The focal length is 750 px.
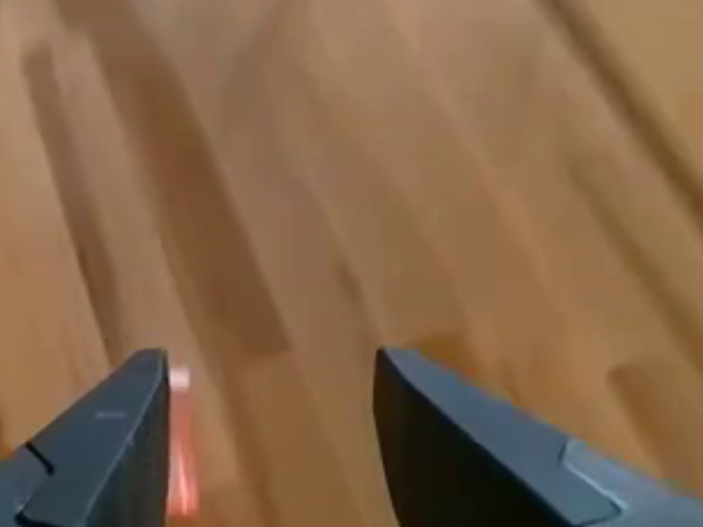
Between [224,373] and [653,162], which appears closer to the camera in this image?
[224,373]

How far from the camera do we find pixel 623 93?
0.464 meters

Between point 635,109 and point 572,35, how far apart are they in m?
0.059

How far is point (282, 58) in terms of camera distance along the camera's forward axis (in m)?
0.442

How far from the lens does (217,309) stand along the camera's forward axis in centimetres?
37.4

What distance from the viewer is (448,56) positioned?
1.505 ft

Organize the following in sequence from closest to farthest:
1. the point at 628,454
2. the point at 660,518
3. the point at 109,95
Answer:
the point at 660,518, the point at 628,454, the point at 109,95

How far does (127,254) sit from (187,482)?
120 millimetres

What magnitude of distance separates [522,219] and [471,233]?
2.9 centimetres

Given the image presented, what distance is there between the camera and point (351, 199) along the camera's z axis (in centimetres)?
41.1

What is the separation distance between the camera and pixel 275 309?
37.9 cm

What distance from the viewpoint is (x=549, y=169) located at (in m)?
0.435

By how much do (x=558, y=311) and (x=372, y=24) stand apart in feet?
0.663

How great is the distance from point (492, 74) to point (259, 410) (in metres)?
0.242

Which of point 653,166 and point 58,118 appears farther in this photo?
point 653,166

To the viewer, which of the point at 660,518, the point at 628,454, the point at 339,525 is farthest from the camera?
the point at 628,454

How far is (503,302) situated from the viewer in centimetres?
39.9

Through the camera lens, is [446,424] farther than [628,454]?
No

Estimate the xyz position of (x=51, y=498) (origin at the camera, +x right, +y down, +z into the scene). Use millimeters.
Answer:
(-25, 20, 59)

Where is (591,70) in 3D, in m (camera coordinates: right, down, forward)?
(0.137, -0.114, 0.468)

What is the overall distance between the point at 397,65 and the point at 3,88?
0.233m

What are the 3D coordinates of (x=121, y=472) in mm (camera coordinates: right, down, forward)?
(-21, 19, 67)

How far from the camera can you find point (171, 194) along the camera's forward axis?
1.300ft
